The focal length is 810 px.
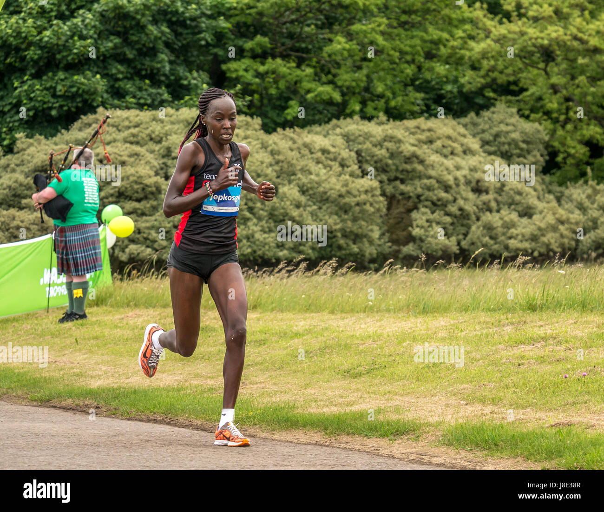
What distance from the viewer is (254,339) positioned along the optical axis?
1049cm

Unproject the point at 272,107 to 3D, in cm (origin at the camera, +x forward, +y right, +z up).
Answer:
(2923, -105, 534)

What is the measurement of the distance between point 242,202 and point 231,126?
47.7 ft

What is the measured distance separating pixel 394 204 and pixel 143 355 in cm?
1842

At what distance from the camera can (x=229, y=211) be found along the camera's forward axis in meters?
5.97

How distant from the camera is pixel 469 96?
102 feet

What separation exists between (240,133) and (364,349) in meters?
13.5

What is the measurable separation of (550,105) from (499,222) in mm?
6110

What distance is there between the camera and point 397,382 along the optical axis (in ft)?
26.9

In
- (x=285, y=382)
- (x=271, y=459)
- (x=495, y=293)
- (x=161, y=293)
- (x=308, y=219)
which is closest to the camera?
(x=271, y=459)

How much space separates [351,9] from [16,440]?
25.4 metres

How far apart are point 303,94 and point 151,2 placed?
7.17 meters

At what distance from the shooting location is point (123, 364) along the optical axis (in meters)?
9.91

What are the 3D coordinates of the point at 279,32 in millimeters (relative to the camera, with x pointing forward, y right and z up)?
(29234, -812, 8052)

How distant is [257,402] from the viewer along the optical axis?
25.2 feet

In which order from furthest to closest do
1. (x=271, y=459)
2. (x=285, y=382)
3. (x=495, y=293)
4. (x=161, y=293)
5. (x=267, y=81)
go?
1. (x=267, y=81)
2. (x=161, y=293)
3. (x=495, y=293)
4. (x=285, y=382)
5. (x=271, y=459)

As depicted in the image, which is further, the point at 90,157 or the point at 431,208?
the point at 431,208

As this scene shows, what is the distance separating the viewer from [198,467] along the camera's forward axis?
4.97 m

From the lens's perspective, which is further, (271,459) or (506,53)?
(506,53)

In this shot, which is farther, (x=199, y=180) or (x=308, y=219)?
(x=308, y=219)

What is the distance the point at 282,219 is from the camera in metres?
21.2

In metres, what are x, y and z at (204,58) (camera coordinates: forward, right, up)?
(27.70, -3.34, 6.74)

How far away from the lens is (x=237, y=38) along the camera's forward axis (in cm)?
2894
